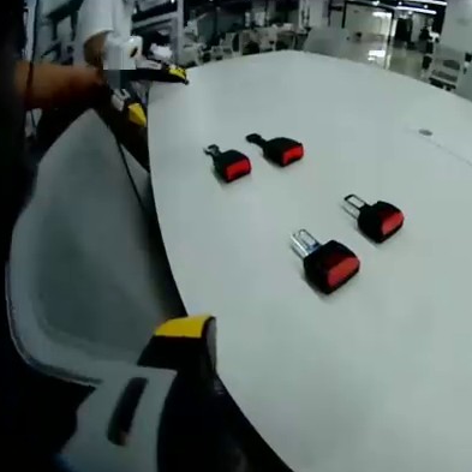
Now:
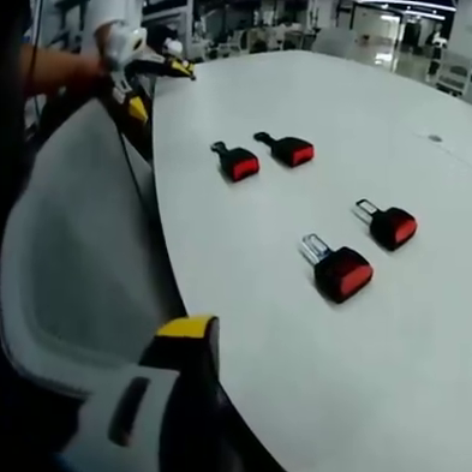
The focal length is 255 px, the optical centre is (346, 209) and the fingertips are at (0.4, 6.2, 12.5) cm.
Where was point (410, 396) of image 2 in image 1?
[403, 388]
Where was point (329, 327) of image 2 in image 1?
[322, 320]
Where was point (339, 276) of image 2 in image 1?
[327, 269]
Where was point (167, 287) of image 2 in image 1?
[166, 287]
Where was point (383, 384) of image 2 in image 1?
[375, 375]
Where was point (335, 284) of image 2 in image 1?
[324, 276]
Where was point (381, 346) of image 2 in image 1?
[371, 336]
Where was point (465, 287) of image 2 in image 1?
[455, 279]
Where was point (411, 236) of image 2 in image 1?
[398, 228]
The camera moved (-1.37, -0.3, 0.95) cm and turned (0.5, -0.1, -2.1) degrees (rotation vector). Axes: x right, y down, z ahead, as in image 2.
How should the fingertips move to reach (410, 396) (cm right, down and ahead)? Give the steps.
In image 1: (403, 388)
Lens distortion: too large to triangulate
Depth ≈ 18.2 cm
Right of the camera ≈ 5.8 cm
Down from the camera ≈ 17.2 cm
Offset = (right, down, depth) - fingertips = (5.8, 17.2, 18.2) - (0.4, 6.2, 12.5) = (5.4, 11.0, 5.7) cm
Between the fingers? no
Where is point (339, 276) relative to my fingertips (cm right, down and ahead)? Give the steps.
In image 1: (327, 269)
Lens distortion: small
Without the rotation = (327, 269) rotated by (-0.5, 0.1, 2.1) degrees = (325, 271)
Disparity in x = 325 - 339 = -14 px
Pixels from centre = 325 - 346 = -21 px
Depth = (focal length · move right - pixels from centre · move ahead) / disparity = (255 · (-1.37) - (-21) · 0.95) / (-14) = (-349.35 - (-19.95)) / (-14) = -329.4 / (-14) = 23.5 cm
Right of the camera = (x - centre x) · depth / focal length = (339 - 346) · 23.5 / 255 = -0.6 cm
Down from the camera = (y - centre y) · depth / focal length = (276 - 209) · 23.5 / 255 = 6.2 cm
Offset = (right, down, depth) - fingertips = (-0.6, 6.2, 23.5) - (0.4, 6.2, 12.5) = (-1.0, 0.0, 11.0) cm
Between the fingers? no
